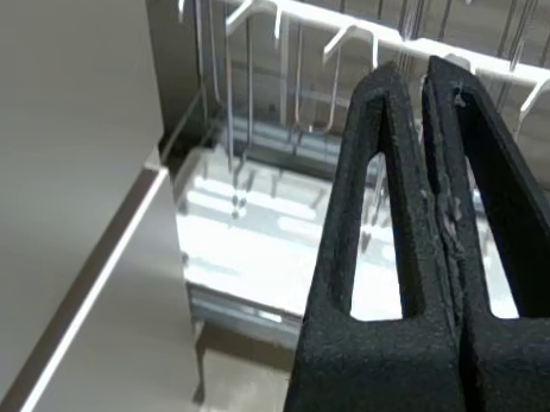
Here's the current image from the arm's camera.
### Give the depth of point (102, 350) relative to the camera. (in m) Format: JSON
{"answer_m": 0.501}

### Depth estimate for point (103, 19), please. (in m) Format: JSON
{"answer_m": 0.378}

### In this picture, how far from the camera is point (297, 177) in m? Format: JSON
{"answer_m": 0.830}

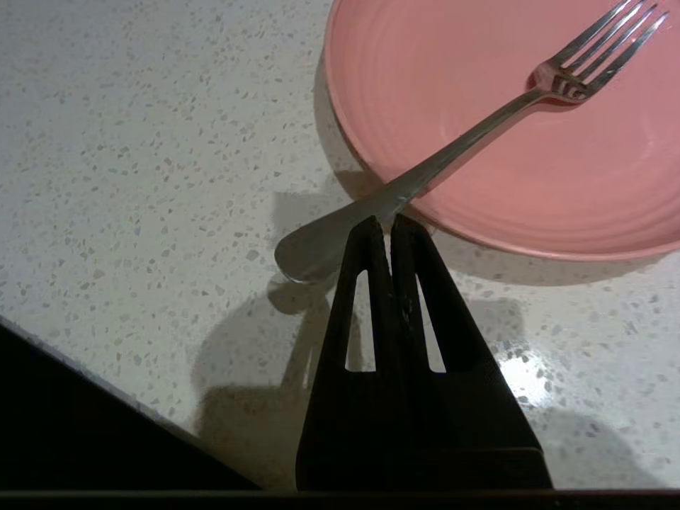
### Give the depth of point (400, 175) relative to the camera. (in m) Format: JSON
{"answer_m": 0.171}

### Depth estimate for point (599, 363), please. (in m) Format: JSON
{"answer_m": 0.156}

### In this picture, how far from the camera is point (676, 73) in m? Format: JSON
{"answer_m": 0.192}

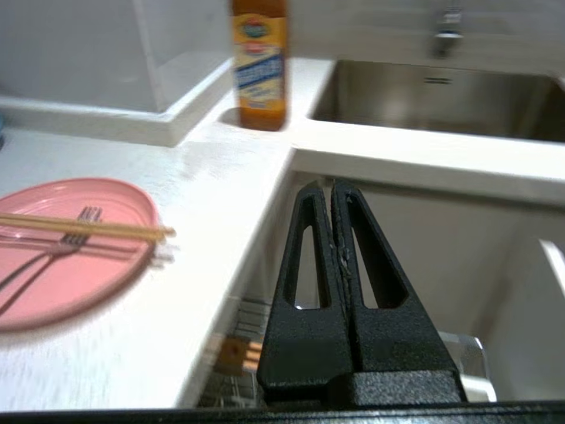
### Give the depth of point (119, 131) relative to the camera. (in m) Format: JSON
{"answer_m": 0.541}

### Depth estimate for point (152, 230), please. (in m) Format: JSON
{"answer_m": 0.345}

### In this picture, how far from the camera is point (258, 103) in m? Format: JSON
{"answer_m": 0.560}

